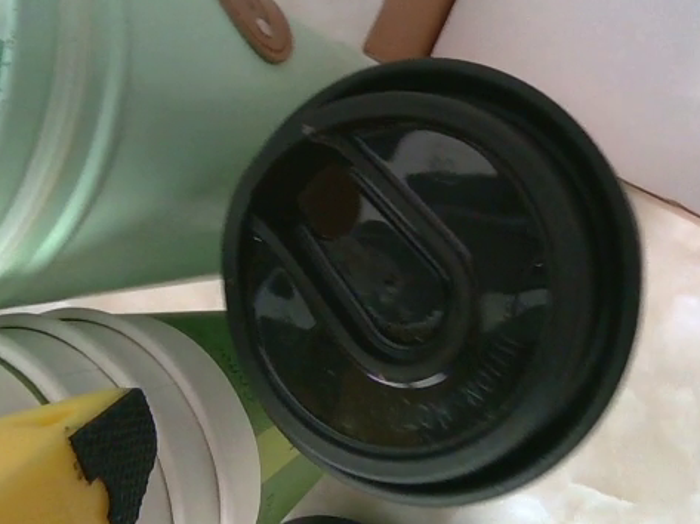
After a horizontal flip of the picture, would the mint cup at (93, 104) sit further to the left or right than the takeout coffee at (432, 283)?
Right.
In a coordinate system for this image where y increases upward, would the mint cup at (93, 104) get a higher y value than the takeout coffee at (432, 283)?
Yes.
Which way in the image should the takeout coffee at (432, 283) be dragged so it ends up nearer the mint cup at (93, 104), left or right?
Left.
